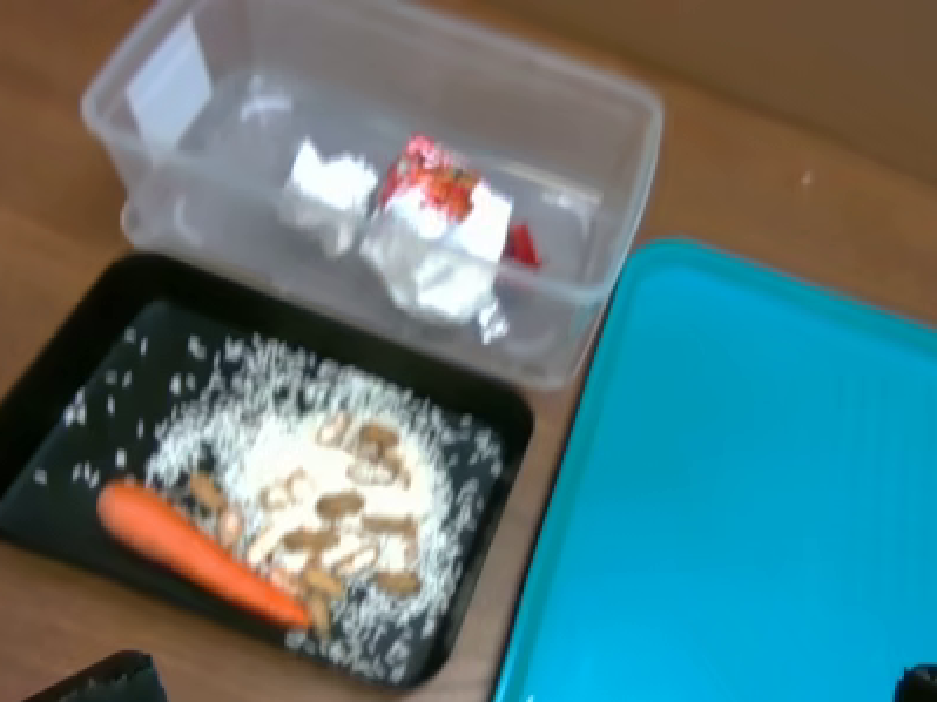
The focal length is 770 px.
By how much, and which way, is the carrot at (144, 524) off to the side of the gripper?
20.2 cm left.
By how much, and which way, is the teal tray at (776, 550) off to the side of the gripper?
15.6 cm right.
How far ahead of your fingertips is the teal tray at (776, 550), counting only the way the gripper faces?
33.3 cm.
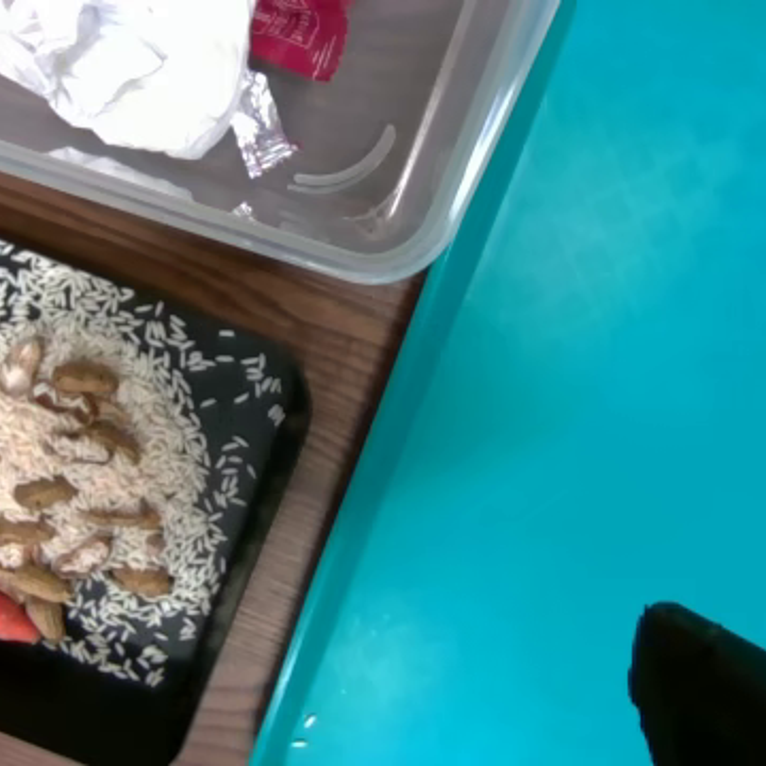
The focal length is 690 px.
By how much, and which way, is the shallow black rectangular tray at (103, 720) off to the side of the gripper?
8.7 cm left.
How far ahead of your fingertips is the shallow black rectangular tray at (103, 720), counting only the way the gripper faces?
13.0 cm.
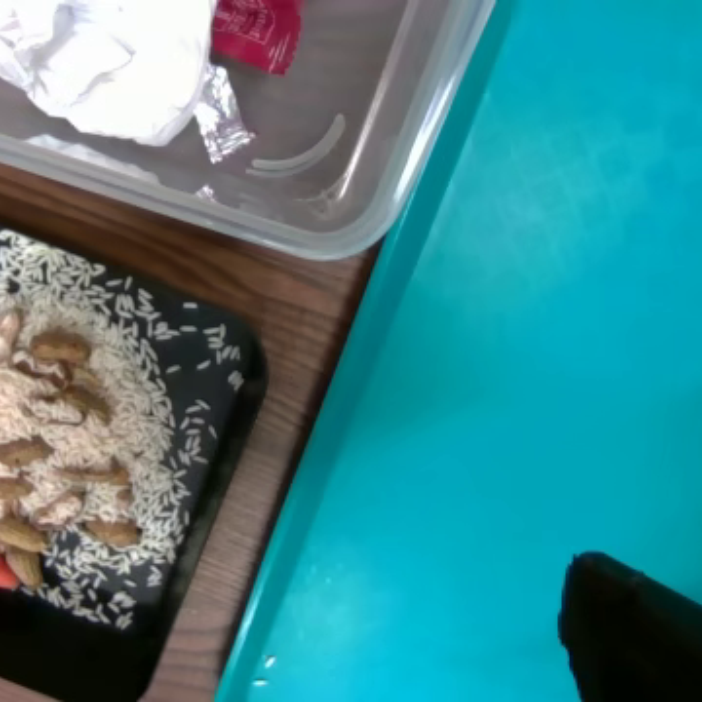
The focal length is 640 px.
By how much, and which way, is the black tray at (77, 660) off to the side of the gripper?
8.7 cm left.
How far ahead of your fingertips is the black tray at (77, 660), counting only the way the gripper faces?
13.0 cm.
